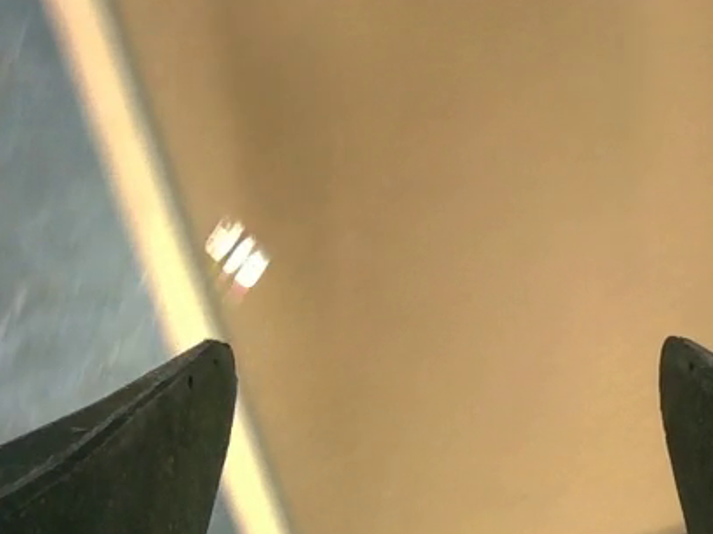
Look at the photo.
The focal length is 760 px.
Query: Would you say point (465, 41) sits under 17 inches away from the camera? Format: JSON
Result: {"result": true}
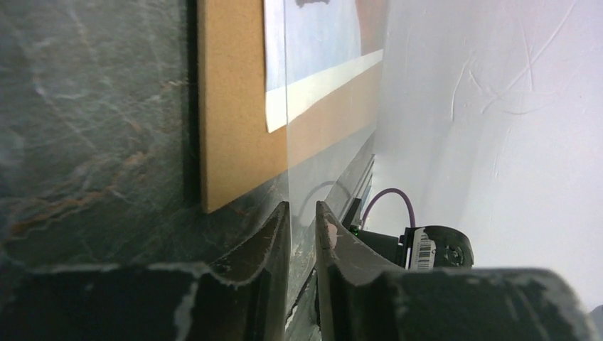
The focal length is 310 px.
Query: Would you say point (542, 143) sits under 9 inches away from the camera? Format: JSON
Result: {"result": false}
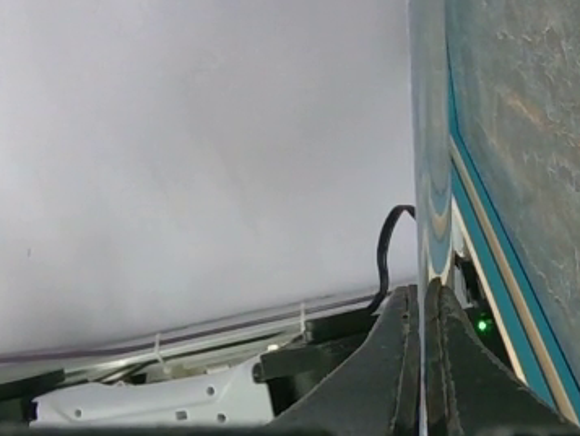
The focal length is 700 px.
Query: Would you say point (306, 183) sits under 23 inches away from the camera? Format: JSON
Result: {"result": false}
